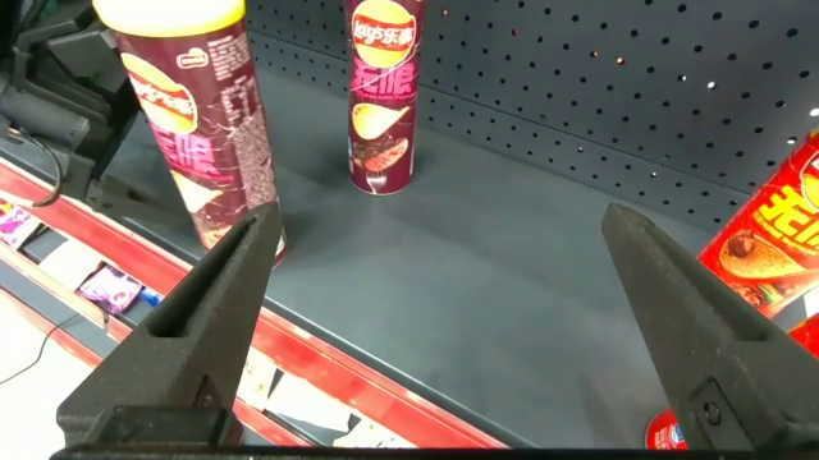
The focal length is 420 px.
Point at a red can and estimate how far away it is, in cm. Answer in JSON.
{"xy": [385, 21], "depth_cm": 30.0}
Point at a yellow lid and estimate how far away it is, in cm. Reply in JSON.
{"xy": [160, 21], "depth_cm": 18.8}
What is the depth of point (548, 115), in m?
0.437
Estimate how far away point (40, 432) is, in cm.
107.5
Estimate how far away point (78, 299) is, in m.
0.796
